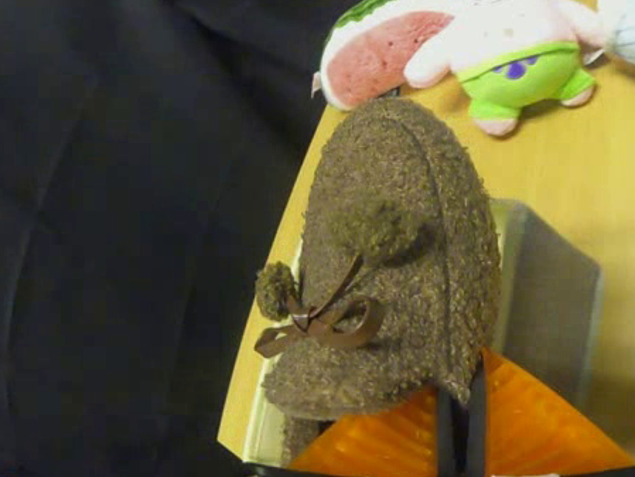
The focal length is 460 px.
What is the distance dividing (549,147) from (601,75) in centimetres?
11.4

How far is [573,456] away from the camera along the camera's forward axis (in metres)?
0.078

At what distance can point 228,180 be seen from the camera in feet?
3.534

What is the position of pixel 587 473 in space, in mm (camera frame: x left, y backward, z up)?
(-45, -66, -54)

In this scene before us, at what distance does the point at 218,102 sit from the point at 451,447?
3.507ft

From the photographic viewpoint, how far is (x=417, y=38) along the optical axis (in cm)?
49.9

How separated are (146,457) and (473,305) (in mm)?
1093

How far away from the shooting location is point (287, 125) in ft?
3.780

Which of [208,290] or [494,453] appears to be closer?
[494,453]

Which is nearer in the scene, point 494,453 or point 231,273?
point 494,453

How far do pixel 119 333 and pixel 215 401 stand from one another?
0.931 ft

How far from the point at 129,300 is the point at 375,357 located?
93.0 cm

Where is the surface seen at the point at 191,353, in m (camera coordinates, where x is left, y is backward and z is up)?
(0.299, -1.010, -0.298)

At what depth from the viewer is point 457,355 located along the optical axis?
0.116 m

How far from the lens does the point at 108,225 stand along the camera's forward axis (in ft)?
3.010

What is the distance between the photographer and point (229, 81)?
1047 millimetres

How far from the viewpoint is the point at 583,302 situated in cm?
31.2

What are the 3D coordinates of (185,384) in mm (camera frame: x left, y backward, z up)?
(319, -993, -380)

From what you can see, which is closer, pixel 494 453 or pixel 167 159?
pixel 494 453

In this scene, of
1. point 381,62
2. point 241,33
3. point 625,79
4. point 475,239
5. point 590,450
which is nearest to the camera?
point 590,450

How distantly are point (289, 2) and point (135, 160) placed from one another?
1.609 ft

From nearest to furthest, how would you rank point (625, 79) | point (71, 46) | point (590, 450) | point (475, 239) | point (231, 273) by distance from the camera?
1. point (590, 450)
2. point (475, 239)
3. point (625, 79)
4. point (71, 46)
5. point (231, 273)

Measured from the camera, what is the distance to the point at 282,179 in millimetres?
1164
